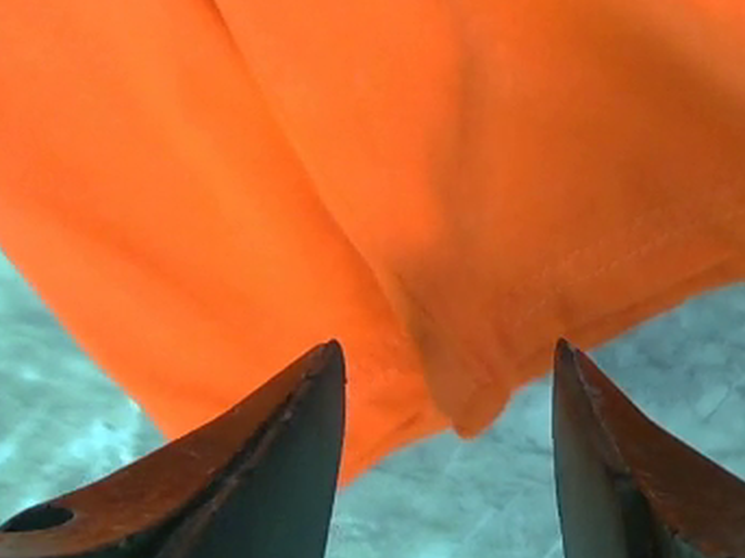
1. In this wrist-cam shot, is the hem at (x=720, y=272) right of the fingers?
Yes
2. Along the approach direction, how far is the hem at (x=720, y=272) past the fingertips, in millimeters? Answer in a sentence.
Along where the gripper points, the separation between its tips and the hem at (x=720, y=272) is 50 mm.
